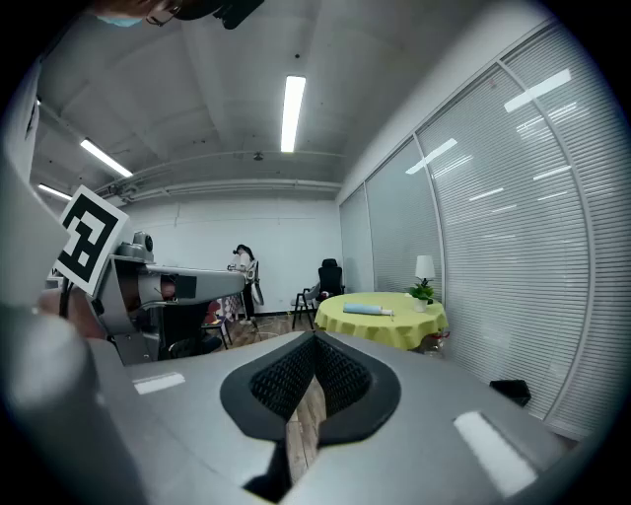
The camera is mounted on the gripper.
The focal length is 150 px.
Q: Who's closer to the camera, the surface at <225, 293> or the surface at <390, 307>?
A: The surface at <225, 293>.
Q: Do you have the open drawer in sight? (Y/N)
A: N.
Q: Distance from the person at <243, 260> to the surface at <318, 242>? Answer in m.
A: 1.65 meters.
